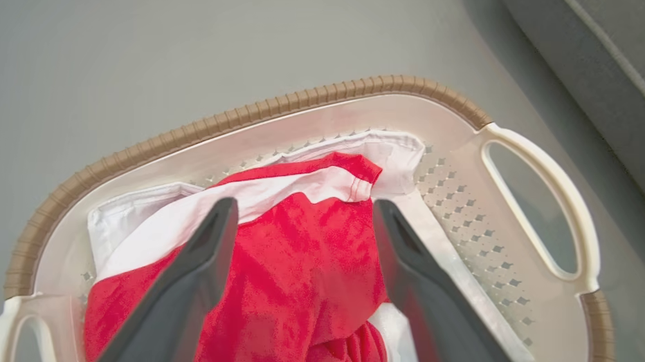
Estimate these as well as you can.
Q: Estimate, in the real 3D scene, the distance from pixel (122, 156) to pixel (377, 59). Give it in cm.
A: 34.0 centimetres.
Q: Which is the more faraway one, the seat at (629, 43) or the basket at (241, 115)?
A: The seat.
Q: For this image, is the camera closer to pixel (435, 282) or not, when compared with pixel (122, 156)?
A: Yes.
